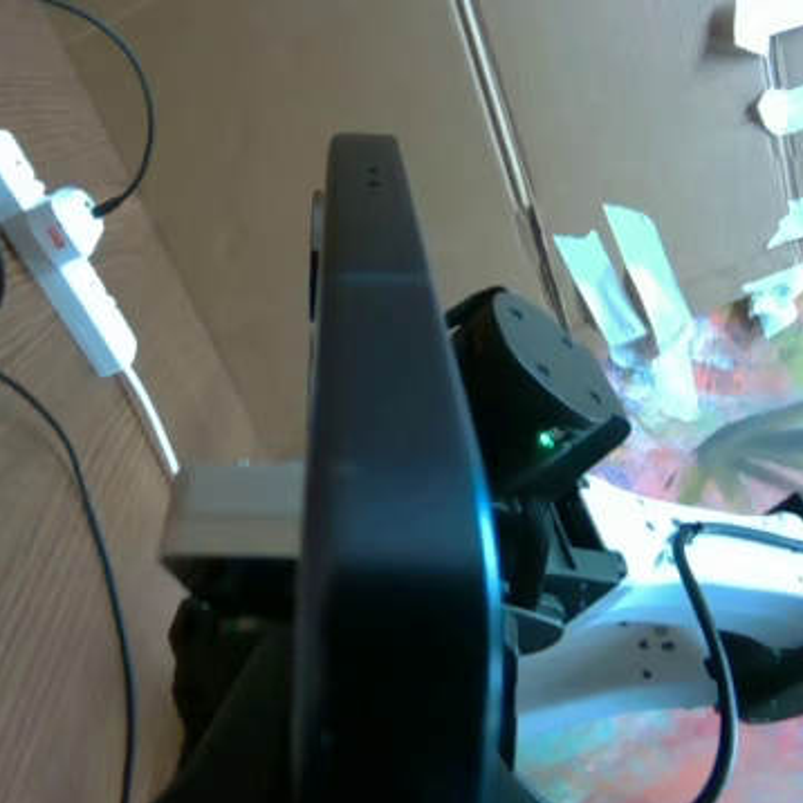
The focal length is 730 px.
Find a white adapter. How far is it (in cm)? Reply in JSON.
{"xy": [48, 223], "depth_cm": 53.8}
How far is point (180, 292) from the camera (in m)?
0.914
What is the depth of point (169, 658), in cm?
55.1
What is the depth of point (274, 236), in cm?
91.6
